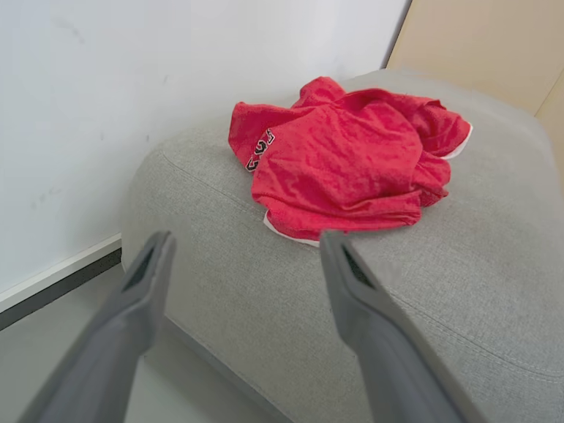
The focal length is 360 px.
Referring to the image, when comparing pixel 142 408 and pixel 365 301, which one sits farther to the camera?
pixel 142 408

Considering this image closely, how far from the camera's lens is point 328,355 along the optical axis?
371 mm

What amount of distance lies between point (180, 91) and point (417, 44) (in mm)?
1138

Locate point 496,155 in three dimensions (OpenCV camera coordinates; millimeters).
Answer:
(341, -90, 610)

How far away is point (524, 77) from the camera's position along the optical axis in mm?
1307

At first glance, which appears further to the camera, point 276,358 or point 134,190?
point 134,190

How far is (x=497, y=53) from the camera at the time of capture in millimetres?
1316

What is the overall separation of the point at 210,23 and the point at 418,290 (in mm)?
546

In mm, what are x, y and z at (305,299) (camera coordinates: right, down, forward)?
(23, 90, 370)

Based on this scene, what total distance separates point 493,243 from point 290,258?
0.729ft

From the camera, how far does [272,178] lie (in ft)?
1.213

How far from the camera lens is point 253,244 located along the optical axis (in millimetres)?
390

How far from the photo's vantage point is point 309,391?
403mm

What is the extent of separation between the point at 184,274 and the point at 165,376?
220 mm

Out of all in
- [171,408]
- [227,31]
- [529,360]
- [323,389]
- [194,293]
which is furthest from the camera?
[227,31]

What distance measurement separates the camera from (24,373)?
1.568ft

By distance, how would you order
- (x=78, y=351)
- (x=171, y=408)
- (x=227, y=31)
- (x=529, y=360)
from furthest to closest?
(x=227, y=31), (x=171, y=408), (x=529, y=360), (x=78, y=351)

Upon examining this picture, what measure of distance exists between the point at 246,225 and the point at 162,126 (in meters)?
0.346

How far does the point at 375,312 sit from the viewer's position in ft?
0.253

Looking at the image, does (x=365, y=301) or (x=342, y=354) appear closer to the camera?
(x=365, y=301)

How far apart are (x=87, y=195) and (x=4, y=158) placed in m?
0.158

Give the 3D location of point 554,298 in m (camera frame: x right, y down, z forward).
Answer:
(0.272, 0.087, 0.383)

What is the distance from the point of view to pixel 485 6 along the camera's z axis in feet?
4.193
